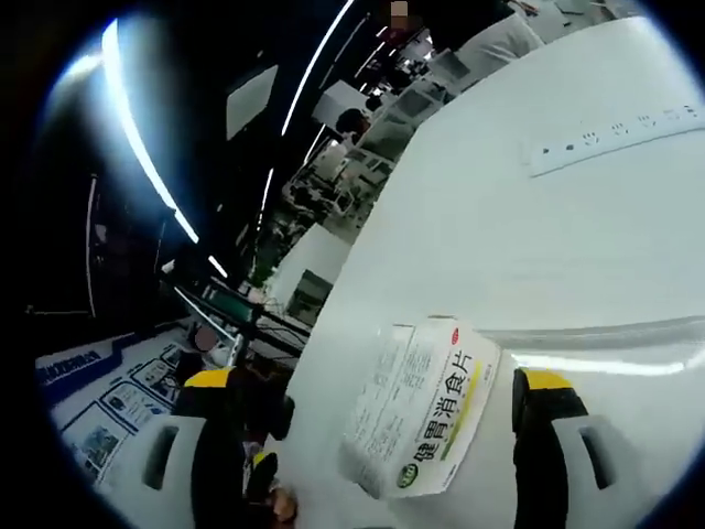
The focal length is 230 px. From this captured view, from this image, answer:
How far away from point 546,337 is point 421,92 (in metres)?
2.242

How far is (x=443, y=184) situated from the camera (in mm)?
395

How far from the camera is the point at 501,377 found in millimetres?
144

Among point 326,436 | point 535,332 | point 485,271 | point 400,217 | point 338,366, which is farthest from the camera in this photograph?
point 400,217

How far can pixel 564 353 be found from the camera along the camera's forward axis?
112 mm

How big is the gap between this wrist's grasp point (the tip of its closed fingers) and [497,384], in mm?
87

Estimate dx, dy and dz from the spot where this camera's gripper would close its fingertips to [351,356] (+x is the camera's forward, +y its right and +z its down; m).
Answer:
(0.205, -0.048, 0.077)

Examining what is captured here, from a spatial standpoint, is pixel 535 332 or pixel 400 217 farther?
pixel 400 217

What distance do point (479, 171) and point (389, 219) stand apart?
244 millimetres

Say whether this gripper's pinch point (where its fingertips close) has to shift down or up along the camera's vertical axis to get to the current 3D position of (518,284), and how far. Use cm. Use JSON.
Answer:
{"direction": "up", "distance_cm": 4.1}

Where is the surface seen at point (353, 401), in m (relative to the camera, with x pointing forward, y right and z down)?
(0.269, -0.031, 0.174)

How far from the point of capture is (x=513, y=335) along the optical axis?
0.508 ft

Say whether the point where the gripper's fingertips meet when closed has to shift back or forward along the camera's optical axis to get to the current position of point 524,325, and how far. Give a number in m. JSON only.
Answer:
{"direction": "forward", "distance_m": 0.024}

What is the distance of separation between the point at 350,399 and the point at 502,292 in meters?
0.231

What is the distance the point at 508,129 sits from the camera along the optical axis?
0.300 meters

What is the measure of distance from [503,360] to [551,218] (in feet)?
0.451

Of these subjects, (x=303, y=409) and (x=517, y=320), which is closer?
(x=517, y=320)

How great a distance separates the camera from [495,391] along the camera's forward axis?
14.1 centimetres

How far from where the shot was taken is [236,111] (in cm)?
213.8

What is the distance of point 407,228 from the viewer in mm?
420

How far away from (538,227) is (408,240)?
0.232 m

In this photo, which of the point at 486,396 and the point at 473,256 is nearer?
the point at 486,396

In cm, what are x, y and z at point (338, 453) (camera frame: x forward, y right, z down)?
(22.5, -4.8, 23.4)

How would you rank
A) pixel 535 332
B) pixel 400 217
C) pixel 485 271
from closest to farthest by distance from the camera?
pixel 535 332 → pixel 485 271 → pixel 400 217

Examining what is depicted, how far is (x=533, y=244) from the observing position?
180mm

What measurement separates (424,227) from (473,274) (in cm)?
16.0

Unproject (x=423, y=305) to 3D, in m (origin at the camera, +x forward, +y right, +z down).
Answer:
(0.272, 0.056, 0.044)
